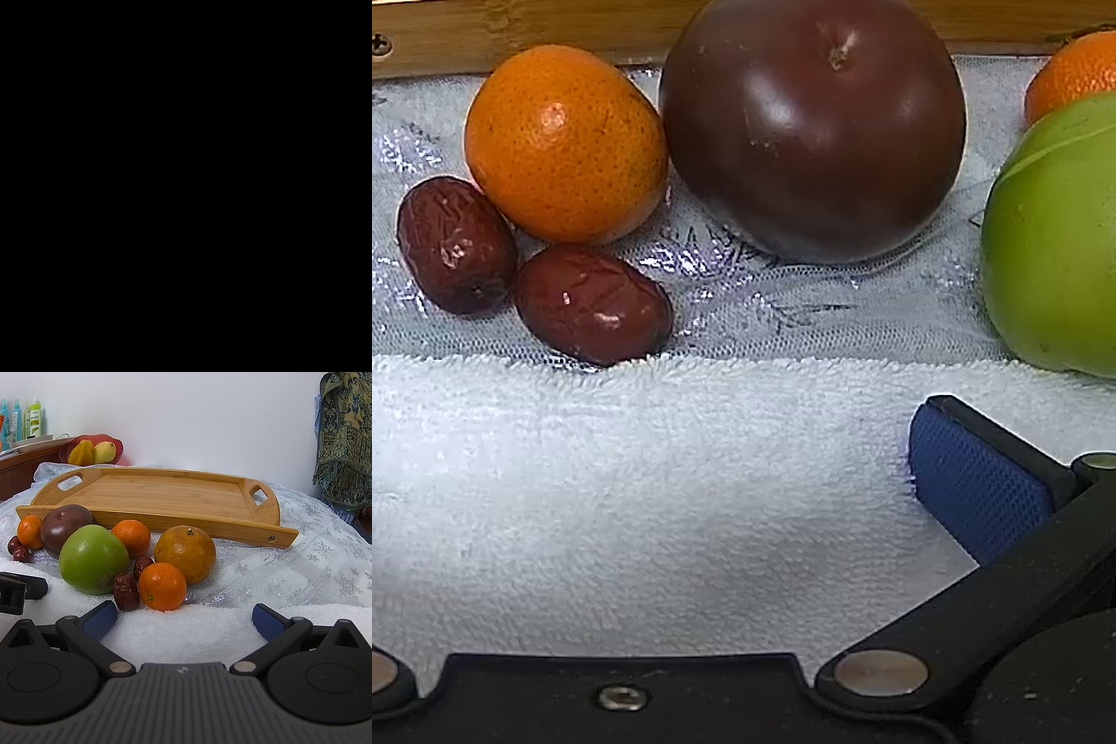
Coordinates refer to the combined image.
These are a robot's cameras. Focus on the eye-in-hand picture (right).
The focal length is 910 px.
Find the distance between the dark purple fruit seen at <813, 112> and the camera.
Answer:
approx. 16.2 cm
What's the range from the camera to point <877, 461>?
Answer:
approx. 15.2 cm
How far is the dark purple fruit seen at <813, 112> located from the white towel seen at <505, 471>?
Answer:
approx. 8.4 cm
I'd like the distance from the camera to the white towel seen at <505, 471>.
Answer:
approx. 14.6 cm
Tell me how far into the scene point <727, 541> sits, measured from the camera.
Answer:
approx. 14.4 cm
